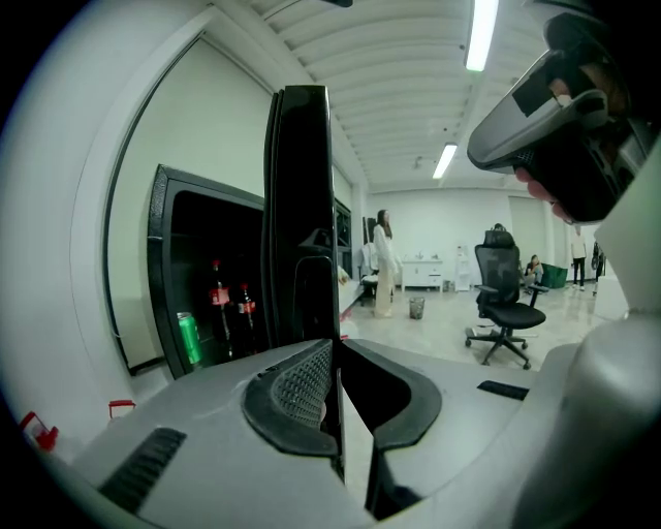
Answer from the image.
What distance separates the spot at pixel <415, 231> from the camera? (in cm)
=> The spot at pixel <415, 231> sits about 375.8 cm away.
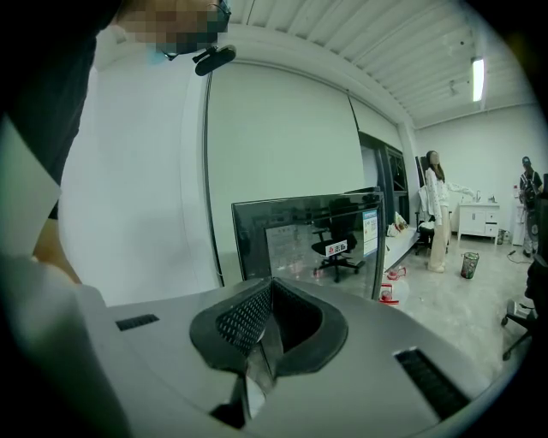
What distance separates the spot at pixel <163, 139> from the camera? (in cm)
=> The spot at pixel <163, 139> sits about 57.6 cm away.
